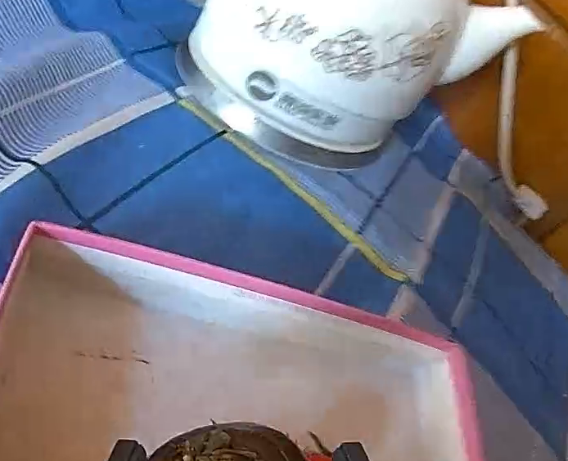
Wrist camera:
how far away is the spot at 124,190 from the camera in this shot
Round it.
0.22m
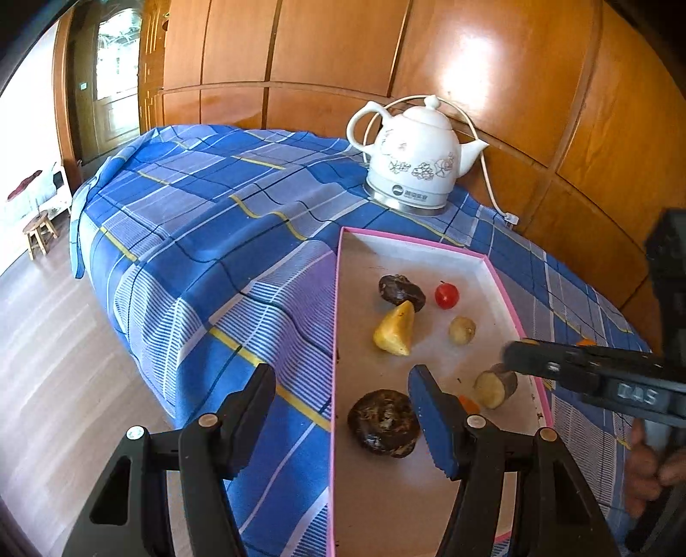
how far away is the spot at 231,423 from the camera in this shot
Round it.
0.07m
